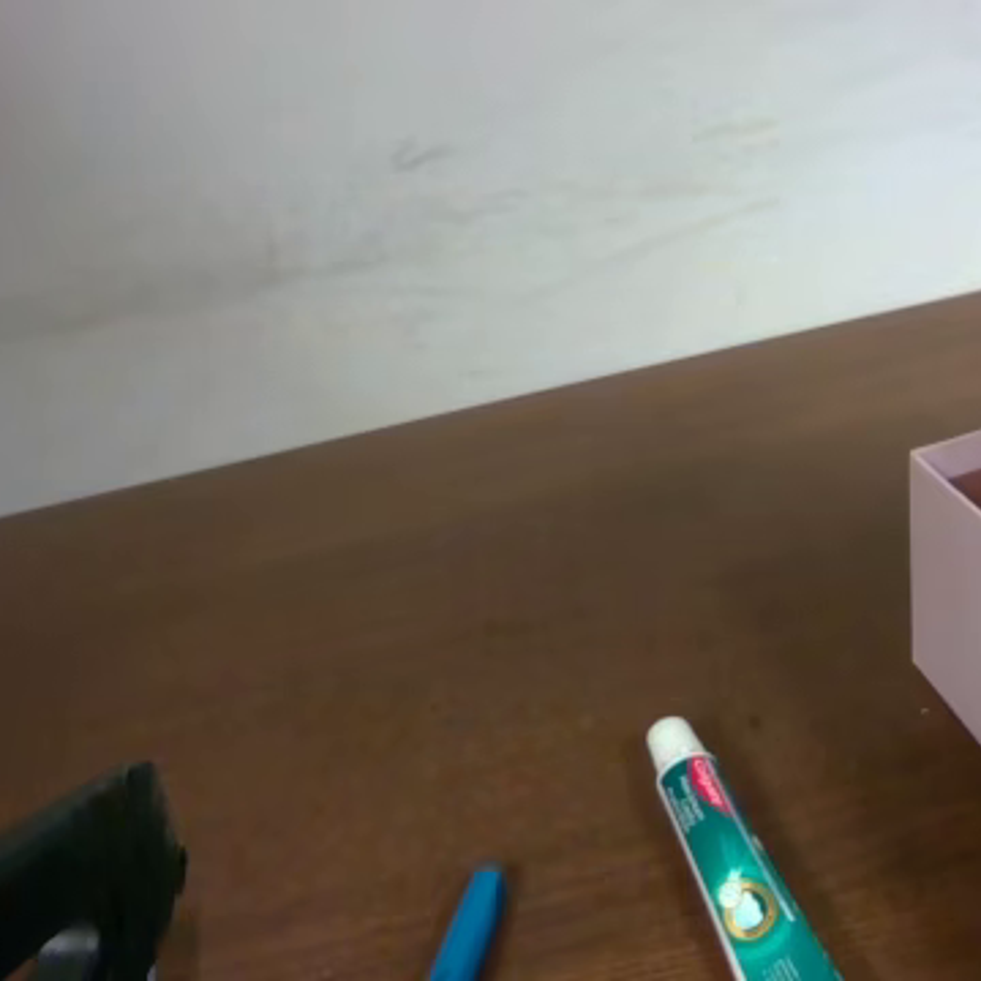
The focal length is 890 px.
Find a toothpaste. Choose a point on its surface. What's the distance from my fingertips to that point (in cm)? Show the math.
Where the fingertips would meet: pixel (598, 806), depth ≈ 9.5 cm
Toothpaste: pixel (764, 936), depth ≈ 23.5 cm
Forward = object depth − fingertip depth = 23.5 − 9.5 = 14.0 cm
Right of the fingertips ≈ 4.3 cm
Down from the fingertips ≈ 8.5 cm
Straight-line distance = √(forward² + right² + down²) = √(14.0² + 4.3² + 8.5²) = 16.9 cm
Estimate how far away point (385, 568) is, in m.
0.461
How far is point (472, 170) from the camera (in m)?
0.536
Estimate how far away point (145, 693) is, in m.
0.408
